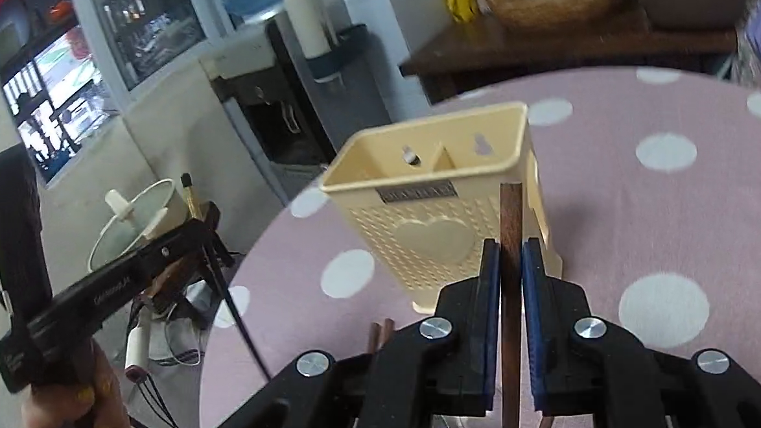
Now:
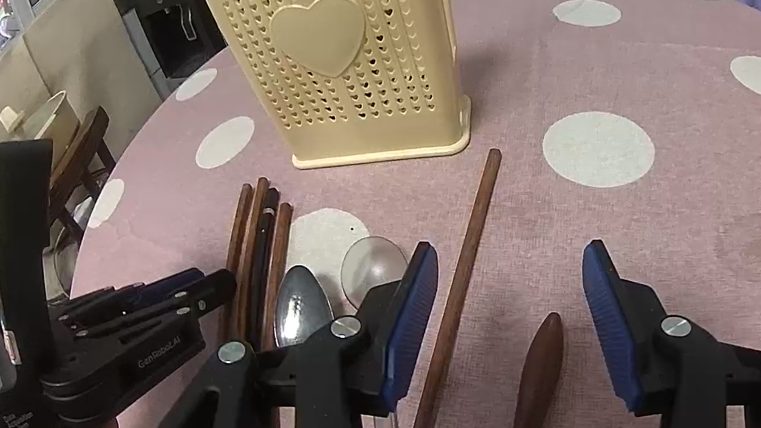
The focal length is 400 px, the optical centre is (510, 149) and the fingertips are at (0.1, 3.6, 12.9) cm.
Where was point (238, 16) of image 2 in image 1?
[364, 219]
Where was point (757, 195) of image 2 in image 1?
out of view
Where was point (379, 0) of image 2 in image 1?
[484, 223]
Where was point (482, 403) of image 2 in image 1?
out of view
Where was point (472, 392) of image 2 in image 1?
out of view
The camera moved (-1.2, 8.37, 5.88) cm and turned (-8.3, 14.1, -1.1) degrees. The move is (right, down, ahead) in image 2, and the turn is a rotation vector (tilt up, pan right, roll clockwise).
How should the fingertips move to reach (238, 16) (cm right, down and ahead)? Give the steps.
In image 1: (364, 219)
Lens distortion: too large to triangulate
Depth ≈ 17.4 cm
Right of the camera ≈ -15.0 cm
Down from the camera ≈ -7.4 cm
Offset = (right, down, depth) − fingertips = (-15.0, -7.4, 17.4) − (0.1, 3.6, 12.9) = (-15.1, -11.0, 4.5) cm
If I closed now, would that point be between the fingertips? no
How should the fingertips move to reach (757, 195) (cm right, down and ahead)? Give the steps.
In image 1: out of view, so can't triangulate
Depth ≈ 20.6 cm
Right of the camera ≈ 14.9 cm
Down from the camera ≈ 2.8 cm
Offset = (right, down, depth) − fingertips = (14.9, 2.8, 20.6) − (0.1, 3.6, 12.9) = (14.8, -0.8, 7.7) cm
If I closed now, would that point be between the fingertips? no
